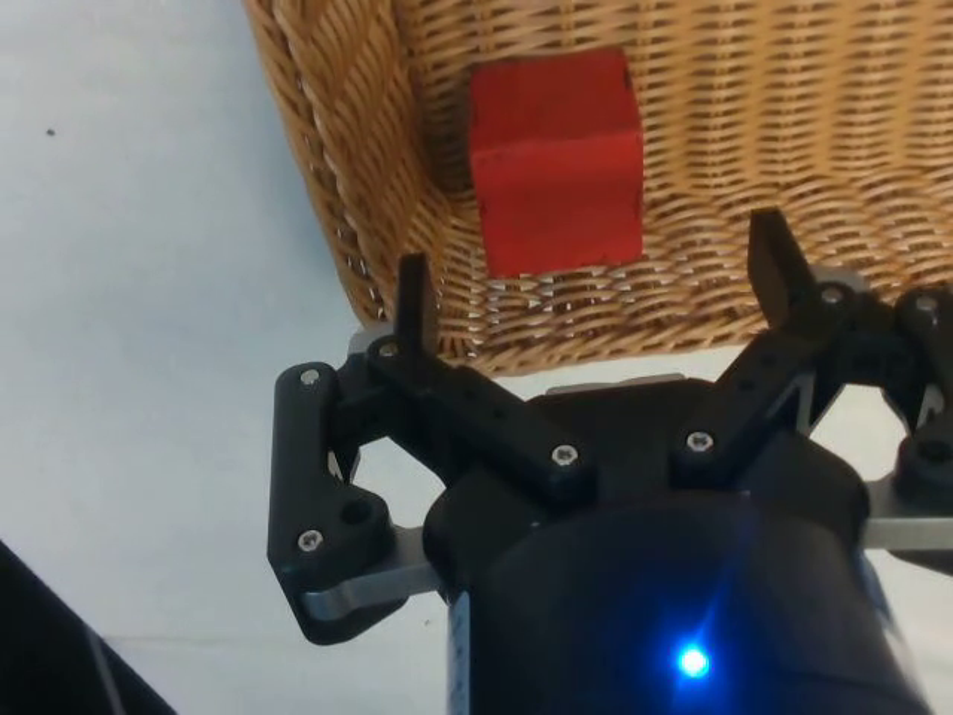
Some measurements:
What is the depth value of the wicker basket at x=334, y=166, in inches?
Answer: approximately 10.3 inches
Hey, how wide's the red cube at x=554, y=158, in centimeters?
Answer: approximately 5.0 centimeters
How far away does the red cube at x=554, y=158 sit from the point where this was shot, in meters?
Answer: approximately 0.262 meters
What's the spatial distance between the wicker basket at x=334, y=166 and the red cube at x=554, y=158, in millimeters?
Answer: approximately 63 millimeters
